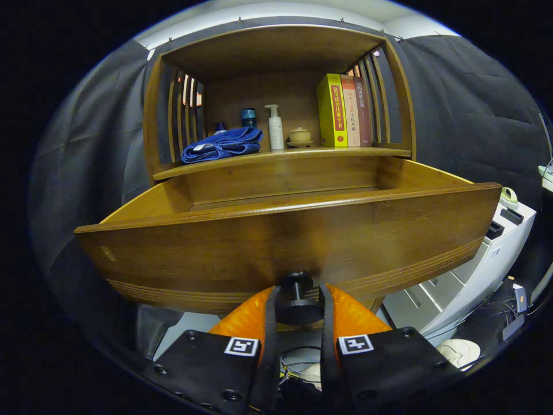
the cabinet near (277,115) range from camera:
23.3 inches
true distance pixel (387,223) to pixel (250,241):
4.3 inches
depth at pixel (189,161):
17.6 inches
